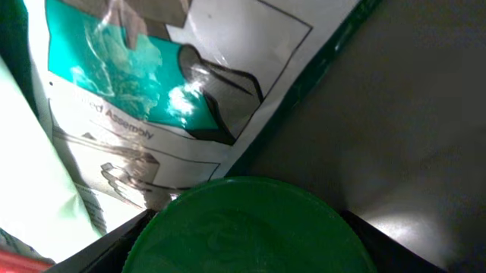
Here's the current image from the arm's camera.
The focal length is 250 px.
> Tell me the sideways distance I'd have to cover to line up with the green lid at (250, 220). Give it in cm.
right: 0.3 cm
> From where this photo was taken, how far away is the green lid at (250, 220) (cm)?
7.0 cm
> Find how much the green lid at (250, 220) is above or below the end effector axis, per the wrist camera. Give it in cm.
up: 2.0 cm
